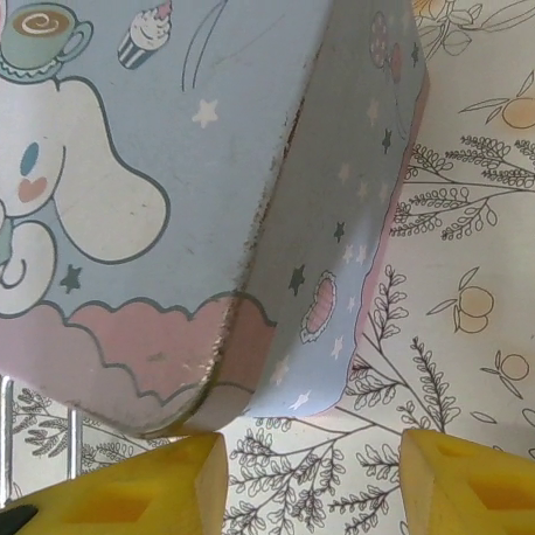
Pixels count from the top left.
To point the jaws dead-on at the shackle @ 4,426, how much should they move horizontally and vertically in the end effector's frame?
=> The sideways and vertical offset from the gripper's axis to the shackle @ 4,426 is 130 millimeters left and 66 millimeters down.
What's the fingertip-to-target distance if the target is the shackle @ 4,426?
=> The fingertips are 165 millimeters from the shackle @ 4,426.
